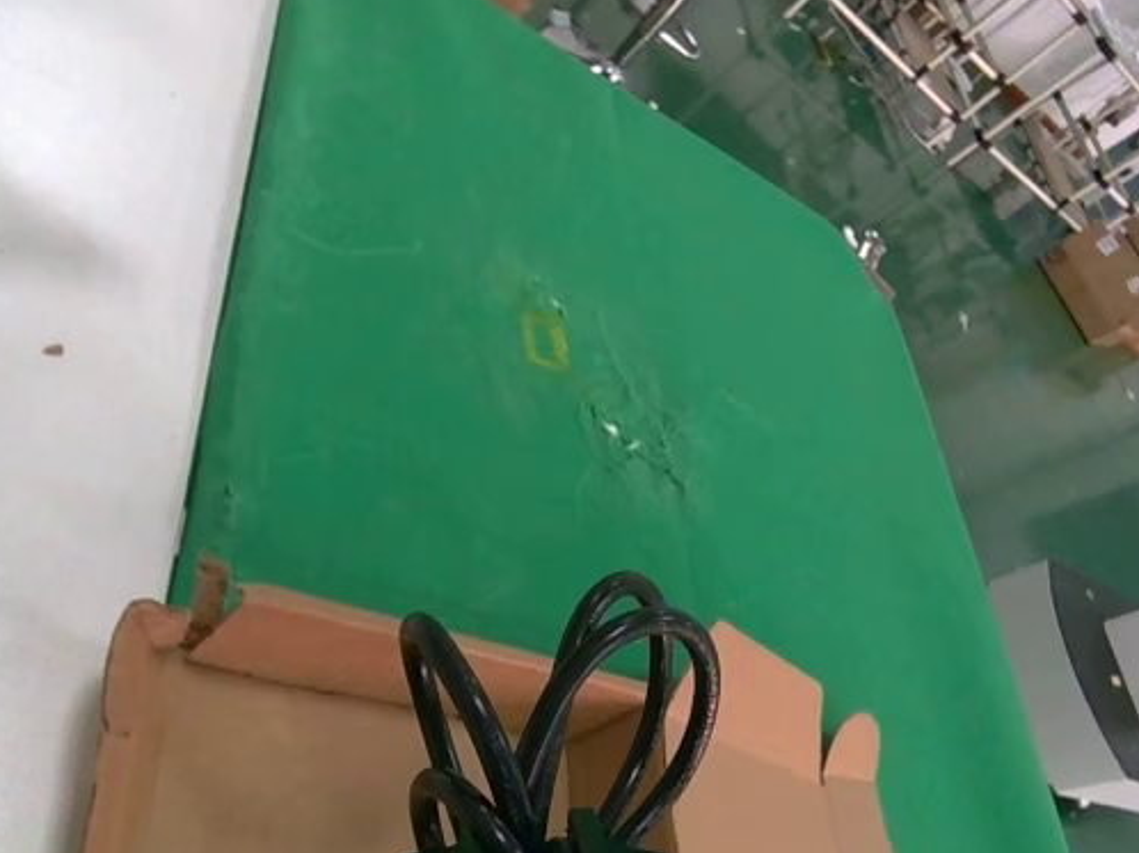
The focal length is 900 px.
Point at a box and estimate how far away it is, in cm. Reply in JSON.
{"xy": [1105, 284], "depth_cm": 425.2}
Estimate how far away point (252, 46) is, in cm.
47.3
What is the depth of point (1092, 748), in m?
1.86
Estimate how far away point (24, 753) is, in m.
0.27
